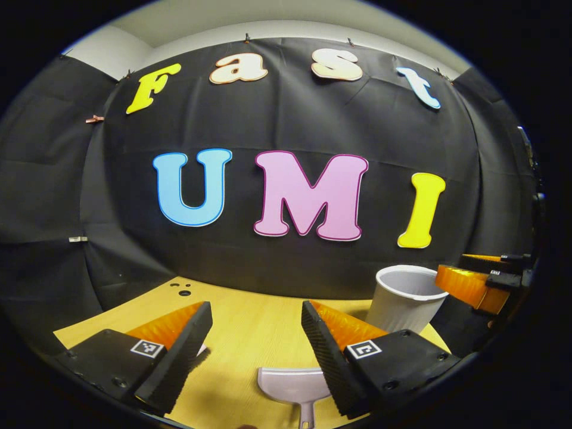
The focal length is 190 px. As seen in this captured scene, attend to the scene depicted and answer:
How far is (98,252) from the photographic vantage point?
53.3 centimetres

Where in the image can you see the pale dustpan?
[292,387]

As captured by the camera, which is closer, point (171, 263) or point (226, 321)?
point (226, 321)

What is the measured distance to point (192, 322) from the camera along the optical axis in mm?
89

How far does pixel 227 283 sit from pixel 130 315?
0.414 m

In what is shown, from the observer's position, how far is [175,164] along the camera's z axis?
582mm

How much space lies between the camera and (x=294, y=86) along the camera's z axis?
49.2cm

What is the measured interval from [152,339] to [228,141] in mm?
624

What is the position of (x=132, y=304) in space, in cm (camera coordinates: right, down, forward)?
(-53.0, 37.1, 44.1)

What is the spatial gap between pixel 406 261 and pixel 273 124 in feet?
2.275

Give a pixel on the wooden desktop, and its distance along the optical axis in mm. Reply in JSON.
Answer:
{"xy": [242, 333], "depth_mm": 444}

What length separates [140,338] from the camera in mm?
56

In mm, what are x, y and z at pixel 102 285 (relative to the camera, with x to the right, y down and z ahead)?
(-855, 394, 521)

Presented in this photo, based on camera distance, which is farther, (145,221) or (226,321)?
(145,221)

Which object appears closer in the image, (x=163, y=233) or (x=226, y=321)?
(x=226, y=321)

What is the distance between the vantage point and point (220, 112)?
540mm

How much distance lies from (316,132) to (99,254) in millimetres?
1065

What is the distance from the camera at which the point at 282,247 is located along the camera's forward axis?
2.048 feet

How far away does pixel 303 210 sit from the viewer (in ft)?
1.932
